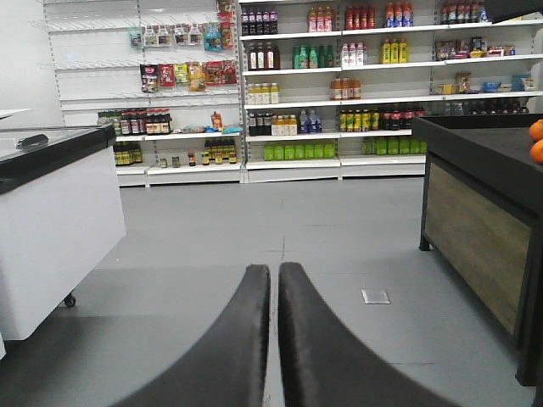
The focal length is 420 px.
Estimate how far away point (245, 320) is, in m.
0.086
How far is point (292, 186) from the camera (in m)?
3.717
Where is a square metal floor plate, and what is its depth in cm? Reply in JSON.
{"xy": [372, 296], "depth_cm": 193.7}
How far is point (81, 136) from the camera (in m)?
1.545
